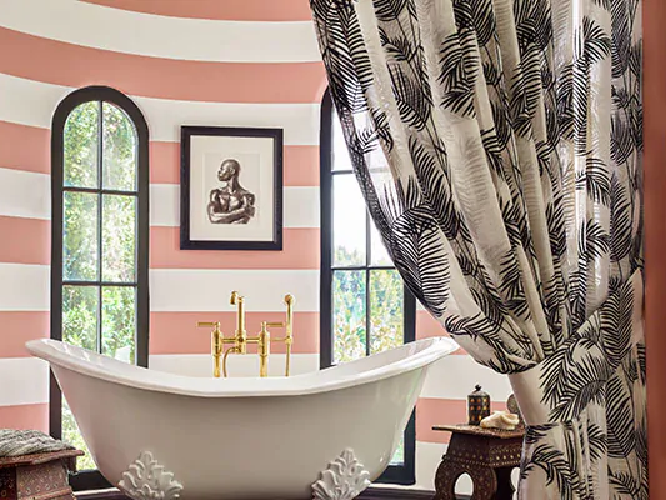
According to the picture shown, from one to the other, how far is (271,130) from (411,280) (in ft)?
8.83

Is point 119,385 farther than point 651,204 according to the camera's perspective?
Yes

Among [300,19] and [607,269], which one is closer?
[607,269]

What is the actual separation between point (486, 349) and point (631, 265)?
0.48 meters

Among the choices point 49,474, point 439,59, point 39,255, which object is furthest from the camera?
point 39,255

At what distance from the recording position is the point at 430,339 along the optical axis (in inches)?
152

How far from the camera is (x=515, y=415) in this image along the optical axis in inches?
146

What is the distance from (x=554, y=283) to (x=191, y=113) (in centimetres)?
291

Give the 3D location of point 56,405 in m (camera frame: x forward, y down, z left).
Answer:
(4.36, 0.73, 1.29)

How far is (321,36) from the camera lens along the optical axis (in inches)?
88.7

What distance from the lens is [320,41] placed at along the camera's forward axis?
88.8 inches

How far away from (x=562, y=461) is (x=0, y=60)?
3.13 meters

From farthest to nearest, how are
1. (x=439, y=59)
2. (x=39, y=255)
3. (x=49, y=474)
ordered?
1. (x=39, y=255)
2. (x=49, y=474)
3. (x=439, y=59)

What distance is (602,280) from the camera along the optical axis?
2311 millimetres

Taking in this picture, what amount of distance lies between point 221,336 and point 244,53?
4.83 feet

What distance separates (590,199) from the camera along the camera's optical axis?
2306 mm

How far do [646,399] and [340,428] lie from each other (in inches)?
53.1

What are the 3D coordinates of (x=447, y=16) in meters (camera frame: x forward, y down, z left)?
(2.18, -0.54, -0.27)

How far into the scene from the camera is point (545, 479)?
217 cm

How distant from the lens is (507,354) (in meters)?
2.15

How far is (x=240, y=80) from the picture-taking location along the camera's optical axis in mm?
4801

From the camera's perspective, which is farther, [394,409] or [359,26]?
[394,409]

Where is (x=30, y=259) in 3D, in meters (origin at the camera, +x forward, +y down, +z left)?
(4.27, 0.04, 1.38)
